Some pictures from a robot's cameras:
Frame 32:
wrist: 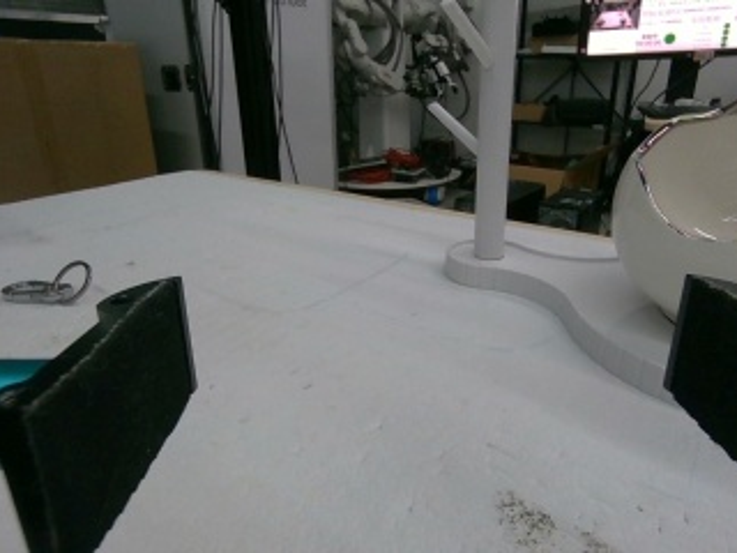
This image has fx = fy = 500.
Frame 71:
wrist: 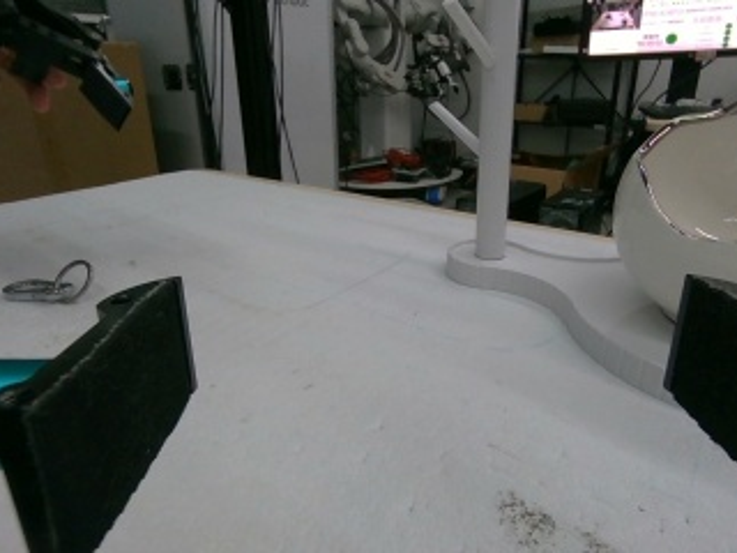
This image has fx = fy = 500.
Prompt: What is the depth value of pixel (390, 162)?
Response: 3037 mm.

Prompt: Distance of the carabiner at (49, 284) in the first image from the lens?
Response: 335 mm.

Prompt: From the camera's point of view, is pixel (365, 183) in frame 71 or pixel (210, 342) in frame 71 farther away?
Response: Pixel (365, 183) in frame 71.

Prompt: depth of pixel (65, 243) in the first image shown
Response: 432 mm.

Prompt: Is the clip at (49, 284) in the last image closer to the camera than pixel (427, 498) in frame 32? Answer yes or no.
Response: No.

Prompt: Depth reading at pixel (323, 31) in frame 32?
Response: 2482 mm.

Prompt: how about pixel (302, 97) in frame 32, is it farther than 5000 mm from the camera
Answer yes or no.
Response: No.

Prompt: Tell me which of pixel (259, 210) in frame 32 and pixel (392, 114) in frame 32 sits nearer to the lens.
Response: Pixel (259, 210) in frame 32.

